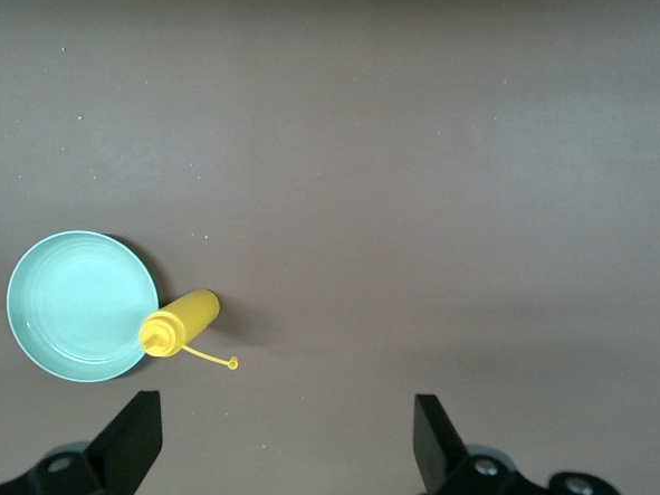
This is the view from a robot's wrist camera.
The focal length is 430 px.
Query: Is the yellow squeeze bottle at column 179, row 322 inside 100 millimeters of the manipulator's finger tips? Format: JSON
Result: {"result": false}
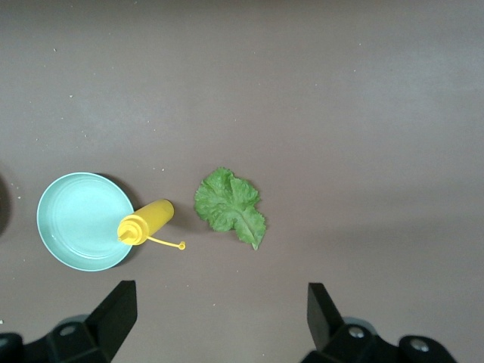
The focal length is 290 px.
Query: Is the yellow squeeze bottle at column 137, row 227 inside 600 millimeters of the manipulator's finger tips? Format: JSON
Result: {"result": true}
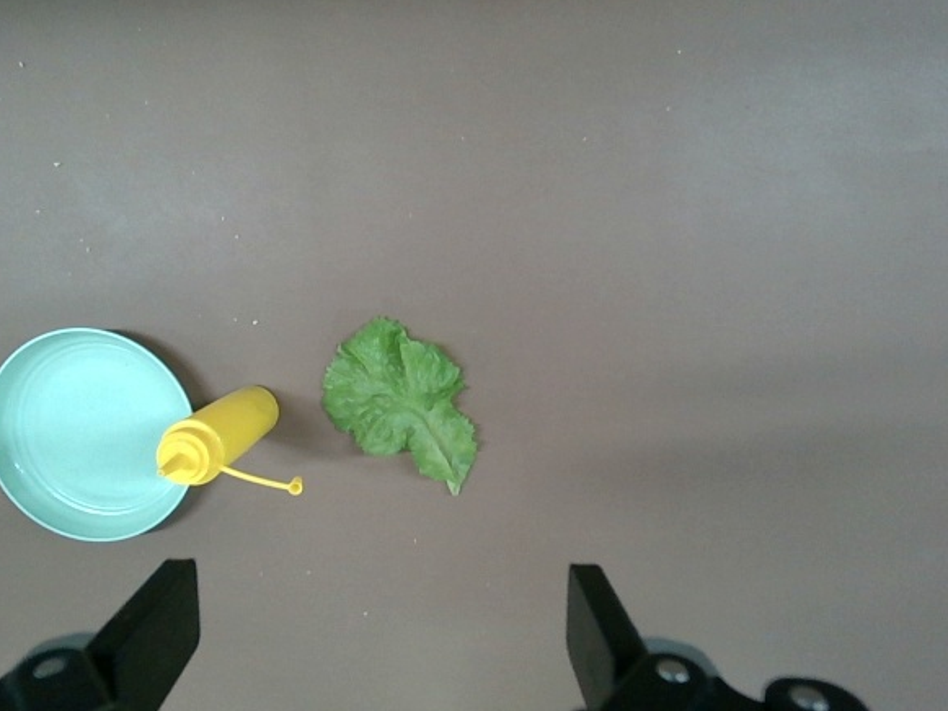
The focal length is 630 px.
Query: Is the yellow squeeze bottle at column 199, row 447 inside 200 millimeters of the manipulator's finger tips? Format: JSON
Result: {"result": false}
